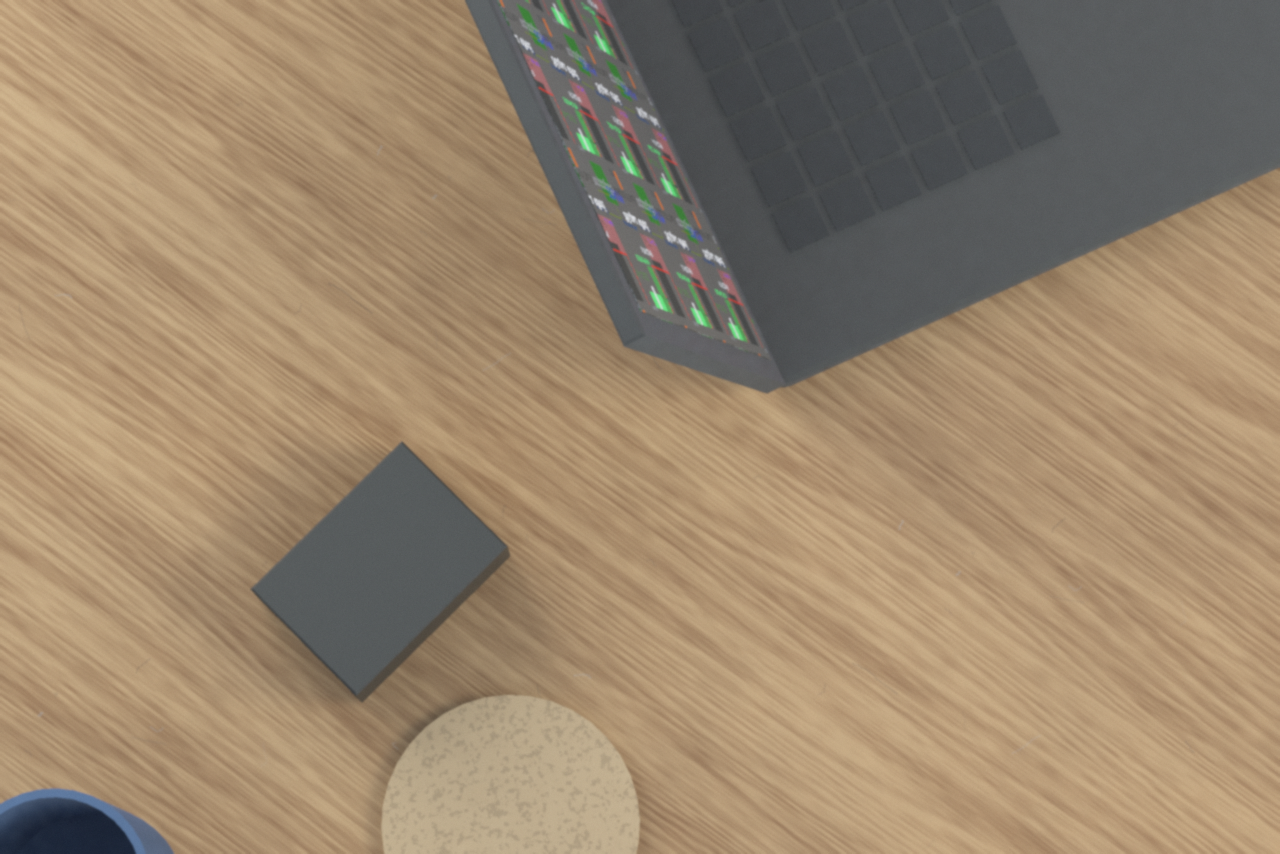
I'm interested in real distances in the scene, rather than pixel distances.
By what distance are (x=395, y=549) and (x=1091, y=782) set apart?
10.55 inches

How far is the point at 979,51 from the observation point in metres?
1.36

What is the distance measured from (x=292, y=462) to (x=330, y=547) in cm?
4.9

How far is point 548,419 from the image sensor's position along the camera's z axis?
4.422 ft

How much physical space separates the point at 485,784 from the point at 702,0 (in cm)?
30.4

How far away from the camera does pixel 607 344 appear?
135.3 cm

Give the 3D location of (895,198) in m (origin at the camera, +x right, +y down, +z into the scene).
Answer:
(0.095, -0.085, 1.348)

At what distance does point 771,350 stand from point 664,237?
11.4 centimetres

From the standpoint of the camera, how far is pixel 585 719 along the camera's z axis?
132.5 centimetres

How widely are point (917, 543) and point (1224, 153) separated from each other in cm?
18.6

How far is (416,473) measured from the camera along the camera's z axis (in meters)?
1.32

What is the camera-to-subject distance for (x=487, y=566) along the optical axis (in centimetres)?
131.1

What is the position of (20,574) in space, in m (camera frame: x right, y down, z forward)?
(-0.229, 0.055, 1.339)

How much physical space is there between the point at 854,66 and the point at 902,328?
10.1 cm

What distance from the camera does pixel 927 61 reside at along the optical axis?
1.36 m

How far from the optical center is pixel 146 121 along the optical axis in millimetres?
1368

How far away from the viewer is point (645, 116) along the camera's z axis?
1320 millimetres

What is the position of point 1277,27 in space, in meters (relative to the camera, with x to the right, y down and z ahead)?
(0.239, -0.150, 1.359)
